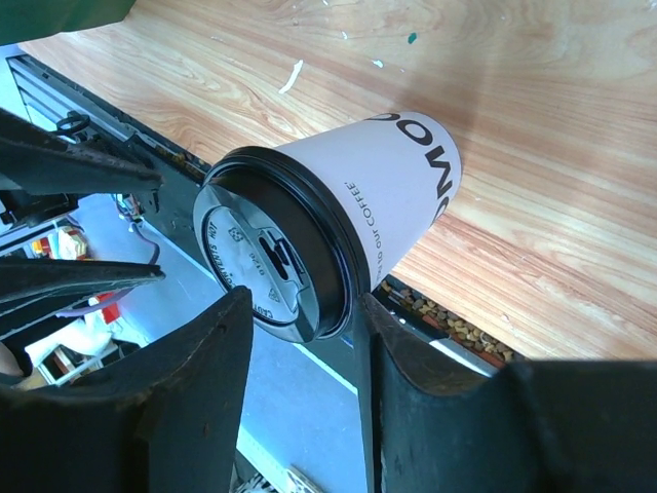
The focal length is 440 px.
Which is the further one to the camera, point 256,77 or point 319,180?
point 256,77

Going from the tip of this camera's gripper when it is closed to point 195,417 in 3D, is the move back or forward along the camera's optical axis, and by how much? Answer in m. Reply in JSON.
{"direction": "back", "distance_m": 0.068}

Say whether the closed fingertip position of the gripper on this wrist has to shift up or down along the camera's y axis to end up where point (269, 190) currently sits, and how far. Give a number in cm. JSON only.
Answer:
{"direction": "up", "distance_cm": 3.7}

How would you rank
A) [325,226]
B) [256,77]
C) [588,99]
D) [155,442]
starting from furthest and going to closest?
1. [256,77]
2. [588,99]
3. [325,226]
4. [155,442]

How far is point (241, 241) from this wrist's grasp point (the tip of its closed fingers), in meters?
0.044

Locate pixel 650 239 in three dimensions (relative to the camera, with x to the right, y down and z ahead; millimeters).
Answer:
(139, -3, 191)

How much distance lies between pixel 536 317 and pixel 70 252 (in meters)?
0.886

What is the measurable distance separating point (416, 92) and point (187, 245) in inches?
14.72

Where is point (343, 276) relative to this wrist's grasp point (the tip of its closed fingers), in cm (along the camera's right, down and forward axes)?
(1.5, -0.6, 1.2)

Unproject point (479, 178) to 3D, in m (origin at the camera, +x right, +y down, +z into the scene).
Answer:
(0.079, -0.036, 0.232)

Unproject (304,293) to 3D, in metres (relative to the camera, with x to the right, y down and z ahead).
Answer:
(-0.009, 0.017, 0.163)

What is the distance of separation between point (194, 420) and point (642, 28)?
19.5 centimetres

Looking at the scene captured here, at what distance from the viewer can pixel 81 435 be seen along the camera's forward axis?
48mm

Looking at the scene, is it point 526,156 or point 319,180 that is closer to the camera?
point 319,180

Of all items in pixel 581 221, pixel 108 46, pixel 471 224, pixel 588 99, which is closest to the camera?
pixel 588 99

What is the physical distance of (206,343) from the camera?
94 mm

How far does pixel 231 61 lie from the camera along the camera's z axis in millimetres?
321

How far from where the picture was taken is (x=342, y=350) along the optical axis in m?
0.401

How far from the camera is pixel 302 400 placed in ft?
1.688

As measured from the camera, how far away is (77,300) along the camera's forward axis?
0.585 ft

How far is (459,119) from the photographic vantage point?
0.224 meters

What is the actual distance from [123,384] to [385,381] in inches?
1.71

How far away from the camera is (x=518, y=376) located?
0.112ft

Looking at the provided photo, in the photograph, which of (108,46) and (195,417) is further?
(108,46)

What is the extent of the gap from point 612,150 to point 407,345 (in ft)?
0.493

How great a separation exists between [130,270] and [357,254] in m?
0.090

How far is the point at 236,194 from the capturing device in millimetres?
157
